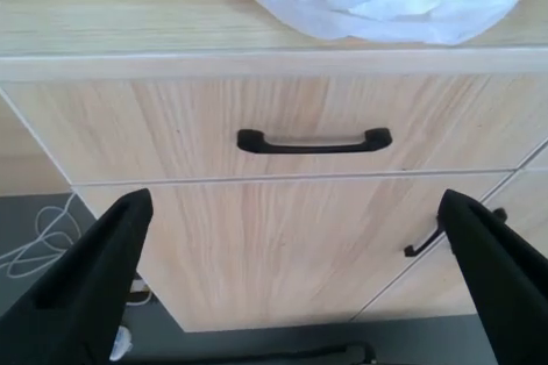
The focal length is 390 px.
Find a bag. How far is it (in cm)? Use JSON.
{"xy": [442, 22], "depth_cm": 23.0}
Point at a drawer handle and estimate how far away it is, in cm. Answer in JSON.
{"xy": [254, 144], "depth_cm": 30.9}
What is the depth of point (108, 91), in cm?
25.8
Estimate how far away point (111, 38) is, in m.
0.232
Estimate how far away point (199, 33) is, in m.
0.237
